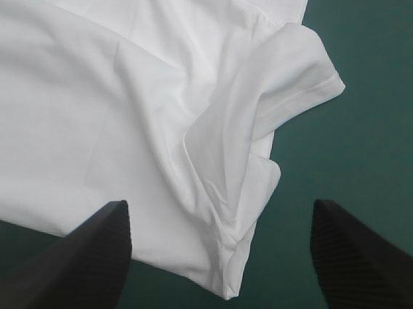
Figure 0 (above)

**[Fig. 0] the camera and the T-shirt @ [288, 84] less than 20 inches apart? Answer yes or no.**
yes

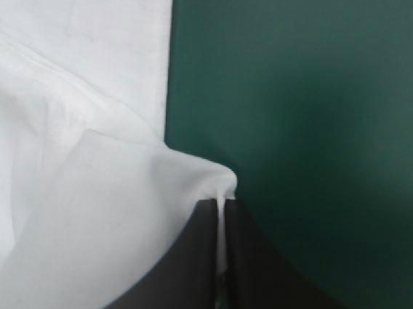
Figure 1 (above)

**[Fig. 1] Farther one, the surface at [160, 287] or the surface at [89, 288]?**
The surface at [89, 288] is further.

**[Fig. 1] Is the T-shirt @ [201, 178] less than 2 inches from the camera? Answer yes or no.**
no

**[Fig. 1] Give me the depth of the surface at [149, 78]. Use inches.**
5.4 inches, roughly.

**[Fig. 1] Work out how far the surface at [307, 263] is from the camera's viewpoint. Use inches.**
Depth: 5.1 inches.

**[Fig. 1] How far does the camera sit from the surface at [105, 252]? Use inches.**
The surface at [105, 252] sits about 5.4 inches away.

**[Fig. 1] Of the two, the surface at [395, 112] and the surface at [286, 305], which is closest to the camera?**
That's the surface at [286, 305].

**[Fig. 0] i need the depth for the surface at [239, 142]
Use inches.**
I'd estimate 10.6 inches.

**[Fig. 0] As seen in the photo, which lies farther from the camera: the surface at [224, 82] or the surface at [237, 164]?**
The surface at [224, 82], by depth.

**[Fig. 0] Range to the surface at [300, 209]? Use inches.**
About 12.3 inches.

